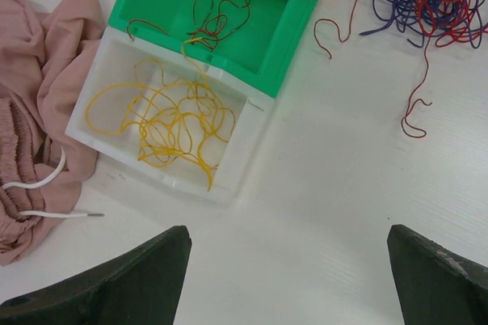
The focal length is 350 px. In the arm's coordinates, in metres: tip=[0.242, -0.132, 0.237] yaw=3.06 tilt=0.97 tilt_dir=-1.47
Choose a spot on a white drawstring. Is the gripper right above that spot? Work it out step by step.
White drawstring: at (50, 178)
Where the gripper would land: (346, 216)
Error right in the picture ≈ -0.327 m
Error up in the picture ≈ 0.046 m
Picture right, in the arm's axes = (cos(yaw), sin(yaw)) = (cos(3.06), sin(3.06)) = (-0.997, 0.082)
Picture up, in the arm's axes = (-sin(yaw), cos(yaw)) = (-0.082, -0.997)
Move = error right · picture right + error up · picture up = -0.327 · (-0.997, 0.082) + 0.046 · (-0.082, -0.997) = (0.322, -0.073) m
Goal = tip + move = (0.242, -0.132) + (0.322, -0.073) = (0.564, -0.205) m
Distance to move = √(0.322² + (-0.073)²) = 0.330 m
Lined up (within 0.02 m)? 0.330 ≥ 0.02, so no
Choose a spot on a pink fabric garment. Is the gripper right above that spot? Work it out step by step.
Pink fabric garment: at (18, 52)
Where the gripper would land: (346, 216)
Error right in the picture ≈ -0.367 m
Error up in the picture ≈ 0.193 m
Picture right, in the arm's axes = (cos(yaw), sin(yaw)) = (cos(3.06), sin(3.06)) = (-0.997, 0.082)
Picture up, in the arm's axes = (-sin(yaw), cos(yaw)) = (-0.082, -0.997)
Move = error right · picture right + error up · picture up = -0.367 · (-0.997, 0.082) + 0.193 · (-0.082, -0.997) = (0.350, -0.223) m
Goal = tip + move = (0.242, -0.132) + (0.350, -0.223) = (0.592, -0.355) m
Distance to move = √(0.350² + (-0.223)²) = 0.415 m
Lined up (within 0.02 m)? 0.415 ≥ 0.02, so no
